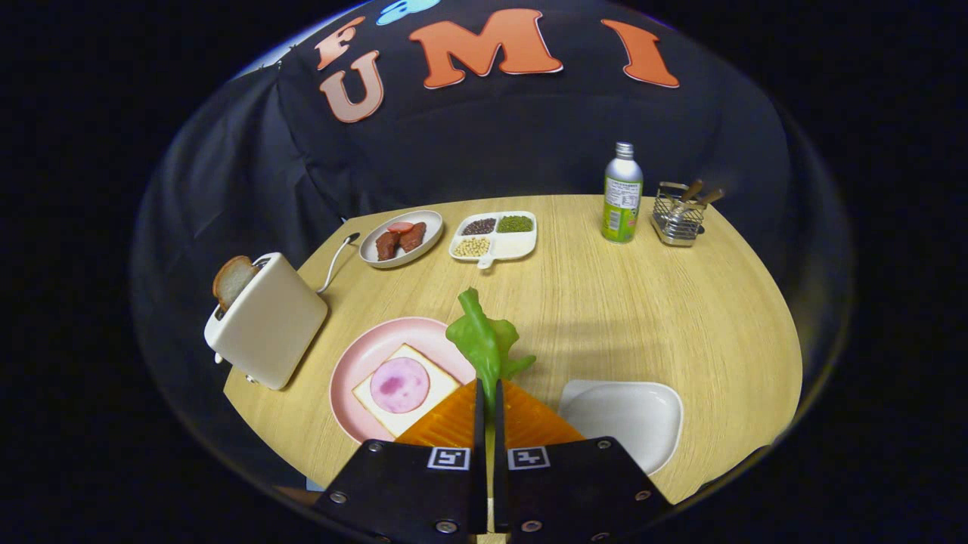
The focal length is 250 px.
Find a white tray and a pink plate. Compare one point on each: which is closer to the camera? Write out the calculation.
White tray: at (512, 244), depth ~ 44.3 cm
Pink plate: at (418, 331), depth ~ 32.5 cm
Depths: 32.5 < 44.3
Answer: pink plate
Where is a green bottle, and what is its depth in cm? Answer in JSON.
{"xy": [623, 172], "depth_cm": 30.8}
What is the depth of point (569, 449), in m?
0.064
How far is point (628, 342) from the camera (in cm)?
26.9
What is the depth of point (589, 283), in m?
0.356
